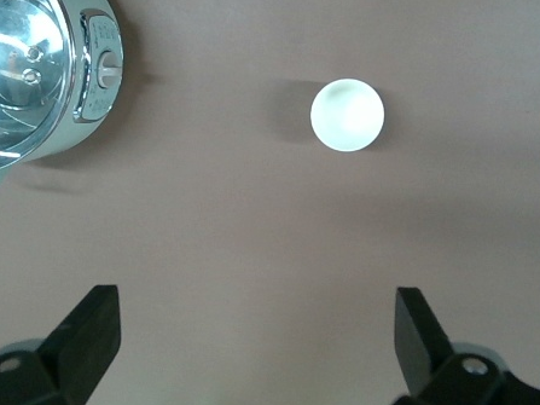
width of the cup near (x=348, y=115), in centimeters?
Around 7.9 centimeters

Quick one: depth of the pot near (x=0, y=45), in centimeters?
Around 51.4 centimeters

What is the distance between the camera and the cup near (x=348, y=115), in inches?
Around 19.7 inches

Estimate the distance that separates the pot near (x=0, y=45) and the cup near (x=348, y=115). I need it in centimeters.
Around 39.1 centimeters

